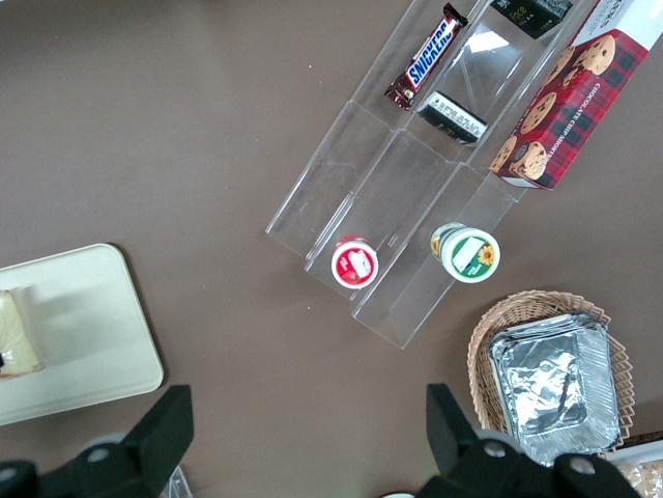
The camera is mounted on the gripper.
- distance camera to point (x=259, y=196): 61.3 cm.
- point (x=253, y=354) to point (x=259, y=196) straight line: 25.0 cm.
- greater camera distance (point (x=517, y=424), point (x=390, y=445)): Point (x=390, y=445).
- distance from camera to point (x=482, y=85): 57.4 cm.
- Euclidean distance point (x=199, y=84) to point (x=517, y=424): 65.5 cm.
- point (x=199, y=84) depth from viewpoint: 58.5 cm.
